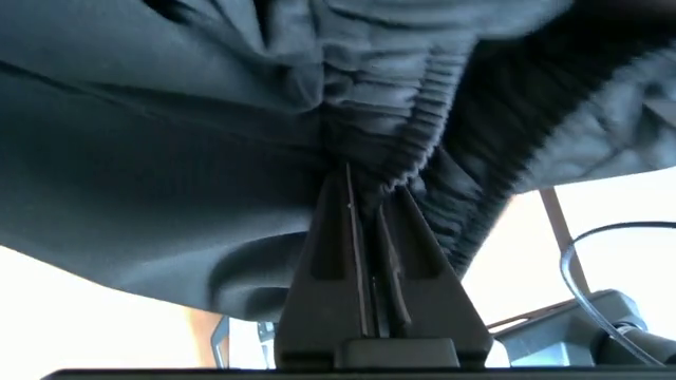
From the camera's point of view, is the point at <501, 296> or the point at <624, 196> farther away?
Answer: The point at <501, 296>
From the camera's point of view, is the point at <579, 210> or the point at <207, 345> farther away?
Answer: The point at <579, 210>
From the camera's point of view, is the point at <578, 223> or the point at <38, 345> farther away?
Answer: The point at <578, 223>
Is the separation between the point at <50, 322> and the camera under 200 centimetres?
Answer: Yes
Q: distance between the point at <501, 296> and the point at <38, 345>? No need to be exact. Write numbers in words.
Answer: One hundred sixty-eight centimetres
